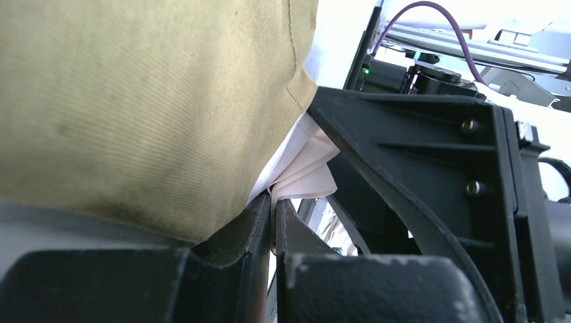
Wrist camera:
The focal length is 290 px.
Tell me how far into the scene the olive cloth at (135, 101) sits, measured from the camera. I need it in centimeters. 5.6 centimeters.
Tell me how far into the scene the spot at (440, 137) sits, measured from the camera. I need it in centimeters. 13.2 centimeters.
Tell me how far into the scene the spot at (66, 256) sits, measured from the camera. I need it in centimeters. 3.3 centimeters.
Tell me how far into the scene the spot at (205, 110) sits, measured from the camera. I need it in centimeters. 7.4 centimeters.
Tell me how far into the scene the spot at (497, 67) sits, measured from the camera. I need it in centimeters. 69.3 centimeters.
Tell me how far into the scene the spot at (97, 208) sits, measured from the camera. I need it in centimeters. 6.1 centimeters.
